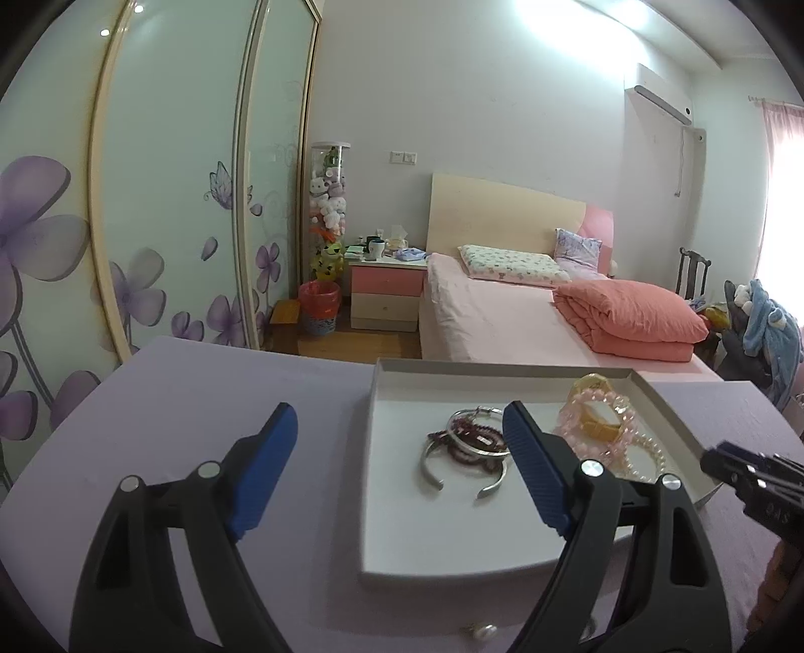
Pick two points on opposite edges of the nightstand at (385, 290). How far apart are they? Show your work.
Real size: about 46.8 cm
Endpoints: (383, 330), (387, 257)
Size in pixels = sqrt((387 - 383)^2 + (330 - 257)^2) = 73 px
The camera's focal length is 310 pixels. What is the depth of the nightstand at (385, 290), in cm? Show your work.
Depth = focal length * real size / size in pixels = 310 * 46.8 / 73 = 198.7 cm
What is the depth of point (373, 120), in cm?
173.4
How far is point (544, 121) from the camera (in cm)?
169.2
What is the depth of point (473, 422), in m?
0.26
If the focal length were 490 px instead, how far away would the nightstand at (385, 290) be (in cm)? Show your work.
Depth = focal length * real size / size in pixels = 490 * 46.8 / 73 = 314.1 cm
